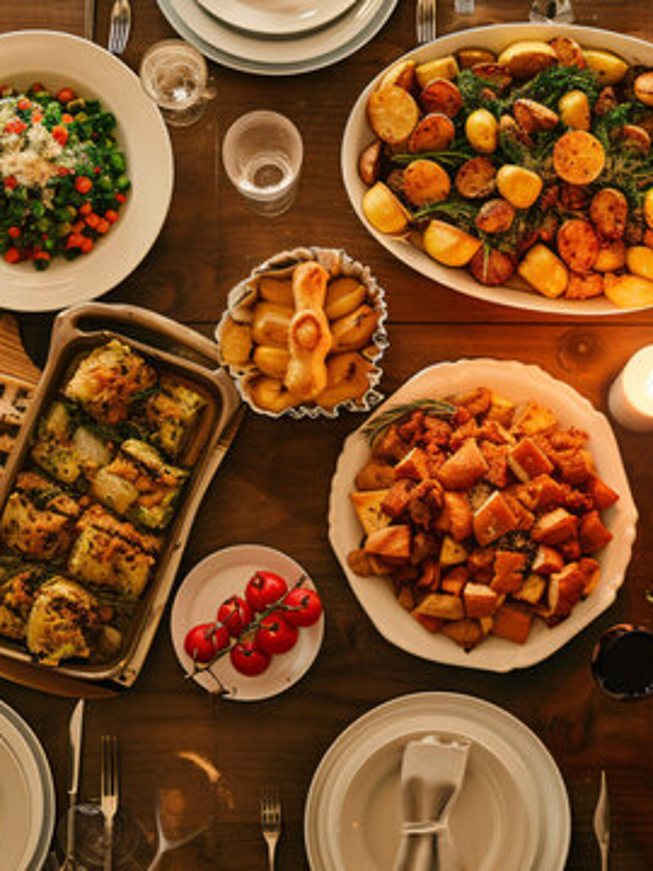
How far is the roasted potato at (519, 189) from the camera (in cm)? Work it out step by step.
Opposite edges: (496, 185), (543, 185)
True size ≈ 11.8 cm
Apparent size = 543 − 496 = 47 px
Focal length ≈ 990 px
Depth = focal length × true size ÷ apparent size = 990 × 11.8 ÷ 47 = 248.6 cm
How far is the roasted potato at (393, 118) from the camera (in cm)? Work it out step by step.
Opposite edges: (393, 84), (393, 145)
True size ≈ 15.4 cm
Apparent size = 145 − 84 = 61 px
Depth = focal length × true size ÷ apparent size = 990 × 15.4 ÷ 61 = 249.9 cm
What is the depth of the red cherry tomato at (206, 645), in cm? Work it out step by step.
Opposite edges: (183, 643), (229, 643)
True size ≈ 11.8 cm
Apparent size = 229 − 183 = 46 px
Depth = focal length × true size ÷ apparent size = 990 × 11.8 ÷ 46 = 254.0 cm
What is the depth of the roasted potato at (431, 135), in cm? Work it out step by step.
Opposite edges: (410, 136), (455, 136)
True size ≈ 11.5 cm
Apparent size = 455 − 410 = 45 px
Depth = focal length × true size ÷ apparent size = 990 × 11.5 ÷ 45 = 253.0 cm
